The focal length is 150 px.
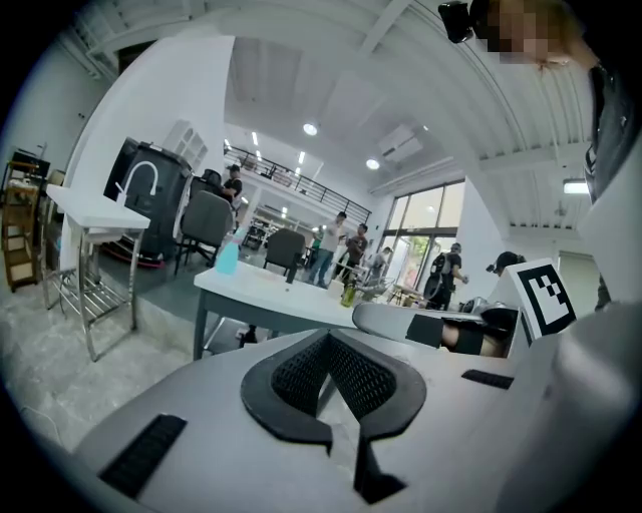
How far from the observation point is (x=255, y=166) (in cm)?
572.0

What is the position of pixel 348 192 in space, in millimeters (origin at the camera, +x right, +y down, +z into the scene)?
(1092, -2941, 6765)

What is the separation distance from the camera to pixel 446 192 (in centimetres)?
393.2

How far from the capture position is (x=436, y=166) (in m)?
3.735

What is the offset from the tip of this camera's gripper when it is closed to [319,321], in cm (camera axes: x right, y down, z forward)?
(-2.9, 19.1, 42.6)

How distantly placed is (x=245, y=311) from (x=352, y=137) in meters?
6.683

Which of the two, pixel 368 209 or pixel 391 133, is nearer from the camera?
pixel 391 133

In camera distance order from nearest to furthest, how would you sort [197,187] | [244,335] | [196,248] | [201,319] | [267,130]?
[201,319], [244,335], [197,187], [196,248], [267,130]

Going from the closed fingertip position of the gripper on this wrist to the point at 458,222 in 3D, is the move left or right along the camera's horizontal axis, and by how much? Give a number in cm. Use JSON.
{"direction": "right", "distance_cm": 364.2}

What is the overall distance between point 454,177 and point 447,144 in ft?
3.454

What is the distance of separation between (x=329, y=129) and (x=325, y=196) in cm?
280.6

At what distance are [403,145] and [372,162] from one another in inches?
57.06

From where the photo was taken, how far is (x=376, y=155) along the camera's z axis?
211.13 inches

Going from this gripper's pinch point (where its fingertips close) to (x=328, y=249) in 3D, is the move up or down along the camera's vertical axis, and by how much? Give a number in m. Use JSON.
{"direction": "up", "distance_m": 0.164}

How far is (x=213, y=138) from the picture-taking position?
2341mm

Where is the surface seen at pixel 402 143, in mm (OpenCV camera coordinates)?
(2513, -3639, 3957)

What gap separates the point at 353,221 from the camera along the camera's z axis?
680.9 centimetres

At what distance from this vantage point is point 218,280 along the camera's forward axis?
1.500ft

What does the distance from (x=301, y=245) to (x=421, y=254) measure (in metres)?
4.303

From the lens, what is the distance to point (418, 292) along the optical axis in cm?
384.9

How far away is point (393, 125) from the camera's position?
12.559 feet

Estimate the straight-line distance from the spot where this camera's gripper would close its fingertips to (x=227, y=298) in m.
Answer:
0.470

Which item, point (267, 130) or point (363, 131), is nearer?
point (363, 131)

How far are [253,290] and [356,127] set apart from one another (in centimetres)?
634.1

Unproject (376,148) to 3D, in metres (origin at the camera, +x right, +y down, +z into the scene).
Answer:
(2.005, -4.180, 5.051)

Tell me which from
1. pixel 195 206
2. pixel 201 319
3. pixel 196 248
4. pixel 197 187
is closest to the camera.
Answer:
pixel 201 319

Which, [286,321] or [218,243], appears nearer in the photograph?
[286,321]
